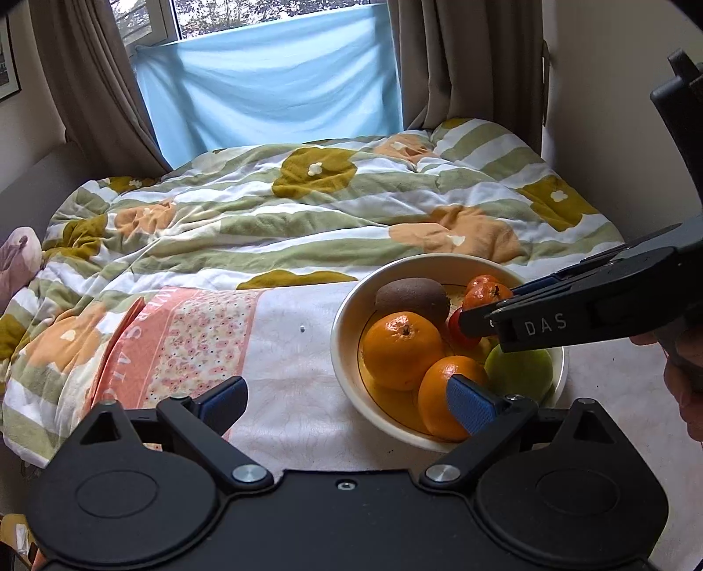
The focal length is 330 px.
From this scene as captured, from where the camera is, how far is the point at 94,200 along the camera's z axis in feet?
3.105

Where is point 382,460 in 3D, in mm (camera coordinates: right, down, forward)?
(26, 114, 221)

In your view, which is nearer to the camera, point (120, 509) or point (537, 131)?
point (120, 509)

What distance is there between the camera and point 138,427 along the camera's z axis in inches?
3.25

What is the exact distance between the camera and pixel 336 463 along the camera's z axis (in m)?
0.224

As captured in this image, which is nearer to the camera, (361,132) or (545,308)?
(545,308)

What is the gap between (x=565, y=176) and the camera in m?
1.009

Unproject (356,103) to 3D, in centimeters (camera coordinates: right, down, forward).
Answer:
(4.6, -88.2, 123.8)

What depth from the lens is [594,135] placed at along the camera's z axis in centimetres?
75.8

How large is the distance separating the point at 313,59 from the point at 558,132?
1049 millimetres

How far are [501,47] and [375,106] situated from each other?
622 mm

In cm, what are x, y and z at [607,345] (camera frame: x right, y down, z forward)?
(26.4, 4.1, 25.1)

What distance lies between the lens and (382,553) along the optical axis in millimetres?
42

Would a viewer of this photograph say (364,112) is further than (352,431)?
Yes

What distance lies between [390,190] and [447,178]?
0.534 ft

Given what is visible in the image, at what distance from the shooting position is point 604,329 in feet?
0.279

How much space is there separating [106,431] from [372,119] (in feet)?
4.916

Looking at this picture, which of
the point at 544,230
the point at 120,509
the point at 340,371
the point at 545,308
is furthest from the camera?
the point at 544,230

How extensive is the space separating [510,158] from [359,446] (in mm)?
974

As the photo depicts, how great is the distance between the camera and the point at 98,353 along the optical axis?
22.59 inches

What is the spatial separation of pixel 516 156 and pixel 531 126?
0.432 meters

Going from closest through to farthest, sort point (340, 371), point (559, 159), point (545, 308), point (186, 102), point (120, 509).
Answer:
1. point (120, 509)
2. point (545, 308)
3. point (340, 371)
4. point (559, 159)
5. point (186, 102)

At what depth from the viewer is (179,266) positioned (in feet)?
2.471
